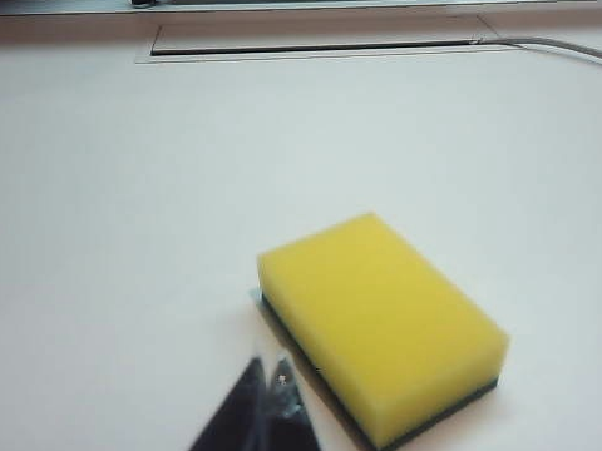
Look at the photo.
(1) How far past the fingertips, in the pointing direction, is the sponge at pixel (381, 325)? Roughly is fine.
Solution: 0.12 m.
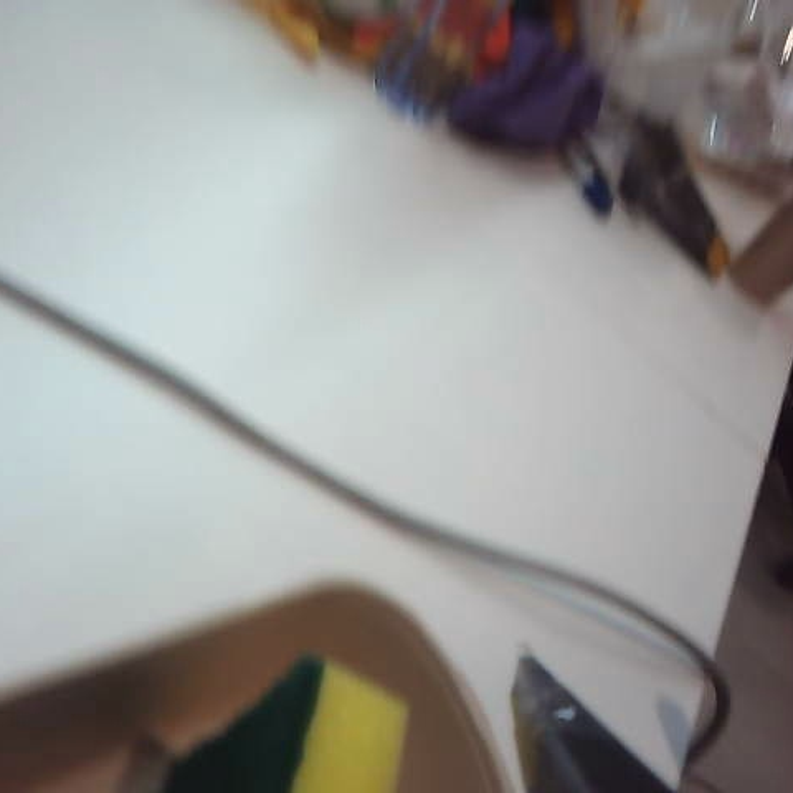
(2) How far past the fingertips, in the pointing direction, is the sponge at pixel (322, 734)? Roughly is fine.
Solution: 0.05 m.
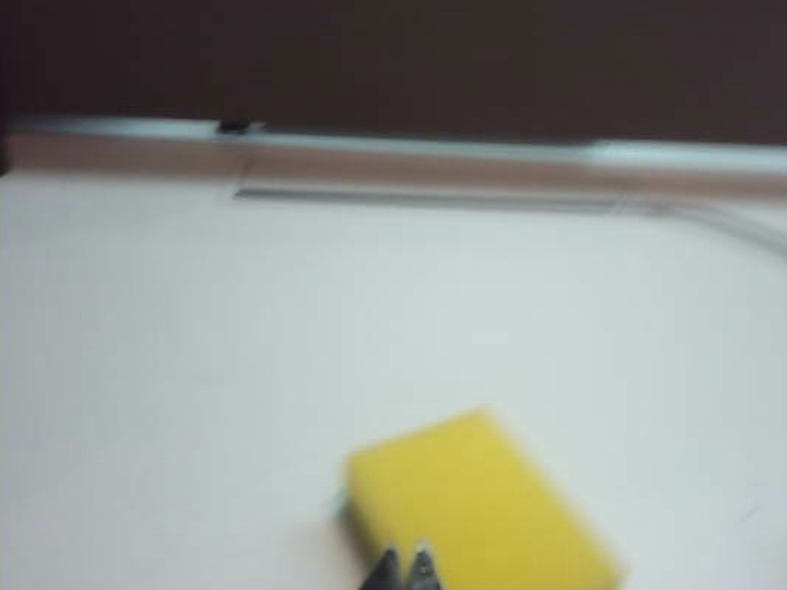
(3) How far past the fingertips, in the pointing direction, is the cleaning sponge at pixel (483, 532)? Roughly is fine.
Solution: 0.12 m.
